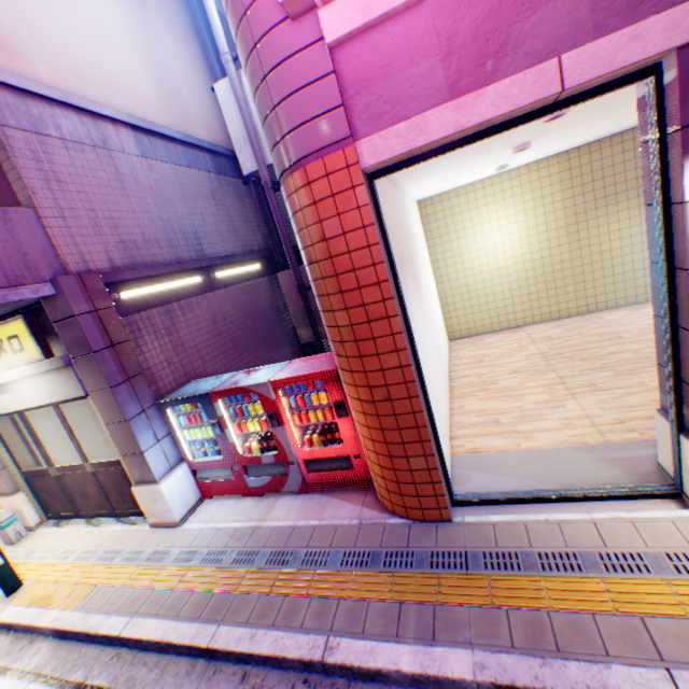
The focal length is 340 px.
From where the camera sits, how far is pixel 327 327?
170 inches

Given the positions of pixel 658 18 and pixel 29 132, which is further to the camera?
pixel 29 132

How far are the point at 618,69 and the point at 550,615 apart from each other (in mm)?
4587

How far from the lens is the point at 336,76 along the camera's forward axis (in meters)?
3.19

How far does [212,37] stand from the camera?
9891 millimetres

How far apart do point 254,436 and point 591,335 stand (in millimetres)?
8220

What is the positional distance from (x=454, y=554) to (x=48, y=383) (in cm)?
660

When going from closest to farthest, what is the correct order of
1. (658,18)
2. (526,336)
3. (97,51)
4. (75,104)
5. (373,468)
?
(658,18)
(373,468)
(75,104)
(97,51)
(526,336)

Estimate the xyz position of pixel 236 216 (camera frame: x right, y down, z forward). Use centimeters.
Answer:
(-304, -358, 968)

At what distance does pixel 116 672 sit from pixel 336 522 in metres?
2.95

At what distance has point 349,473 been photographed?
5.36 meters

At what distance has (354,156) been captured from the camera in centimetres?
333

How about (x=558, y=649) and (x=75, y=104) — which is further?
(x=75, y=104)

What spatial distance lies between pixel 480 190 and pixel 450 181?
2481 mm

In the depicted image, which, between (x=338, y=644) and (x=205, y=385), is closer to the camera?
(x=338, y=644)

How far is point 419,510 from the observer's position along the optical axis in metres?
4.45

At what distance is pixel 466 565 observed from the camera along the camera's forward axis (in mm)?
3746

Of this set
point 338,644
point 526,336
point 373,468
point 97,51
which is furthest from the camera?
point 526,336

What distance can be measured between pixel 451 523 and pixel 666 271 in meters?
3.54

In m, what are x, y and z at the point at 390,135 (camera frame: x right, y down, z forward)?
(0.43, -1.97, 3.24)

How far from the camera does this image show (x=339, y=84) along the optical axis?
3.22 meters

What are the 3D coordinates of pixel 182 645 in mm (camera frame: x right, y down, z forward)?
(-1817, 3374, 3863)

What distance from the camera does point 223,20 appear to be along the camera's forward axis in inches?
443
